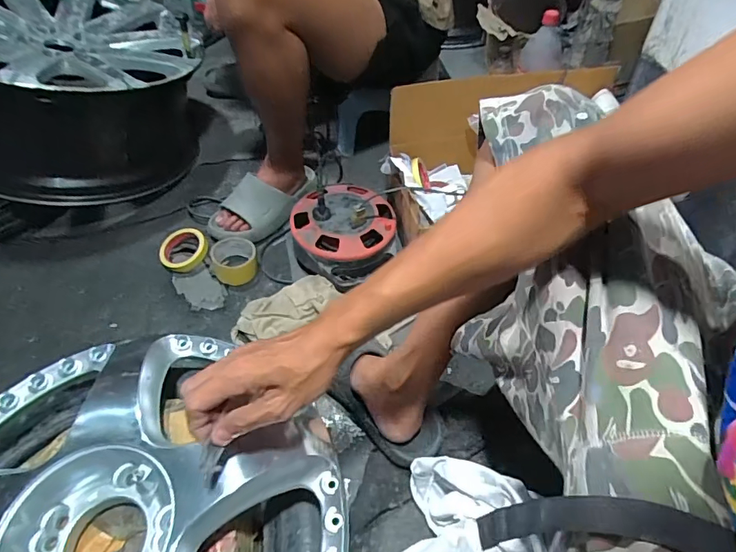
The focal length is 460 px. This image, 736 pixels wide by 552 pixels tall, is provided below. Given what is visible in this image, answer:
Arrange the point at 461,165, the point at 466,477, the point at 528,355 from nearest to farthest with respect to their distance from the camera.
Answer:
the point at 528,355, the point at 466,477, the point at 461,165

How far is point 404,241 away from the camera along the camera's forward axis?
0.971 m

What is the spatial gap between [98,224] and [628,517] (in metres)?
1.091

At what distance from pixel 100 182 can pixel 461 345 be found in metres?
0.854

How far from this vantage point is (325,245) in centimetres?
87.6

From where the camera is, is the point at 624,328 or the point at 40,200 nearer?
the point at 624,328

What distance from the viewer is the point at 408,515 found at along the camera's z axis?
63.5cm

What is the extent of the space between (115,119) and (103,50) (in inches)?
5.92

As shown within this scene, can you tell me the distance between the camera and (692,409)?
0.296m

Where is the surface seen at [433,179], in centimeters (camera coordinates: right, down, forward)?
(14.4, -21.3, 101.3)

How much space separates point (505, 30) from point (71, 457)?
128.0 centimetres

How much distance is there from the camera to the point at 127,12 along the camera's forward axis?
3.776 ft

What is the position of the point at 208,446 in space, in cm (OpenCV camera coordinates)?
(-13.6, 14.5, 39.2)

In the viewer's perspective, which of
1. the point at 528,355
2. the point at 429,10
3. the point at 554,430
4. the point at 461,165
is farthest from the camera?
the point at 461,165

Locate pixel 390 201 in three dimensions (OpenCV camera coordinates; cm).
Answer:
(4.4, -14.9, 92.7)

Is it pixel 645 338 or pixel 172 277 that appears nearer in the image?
pixel 645 338

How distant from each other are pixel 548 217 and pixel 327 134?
0.983 m

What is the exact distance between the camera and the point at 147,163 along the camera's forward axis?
3.653 ft

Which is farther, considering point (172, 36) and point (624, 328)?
point (172, 36)

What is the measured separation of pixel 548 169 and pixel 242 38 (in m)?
0.489

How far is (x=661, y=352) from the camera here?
0.324 metres

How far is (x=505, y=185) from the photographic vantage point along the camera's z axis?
347mm

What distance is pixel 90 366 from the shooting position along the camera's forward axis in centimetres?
54.6
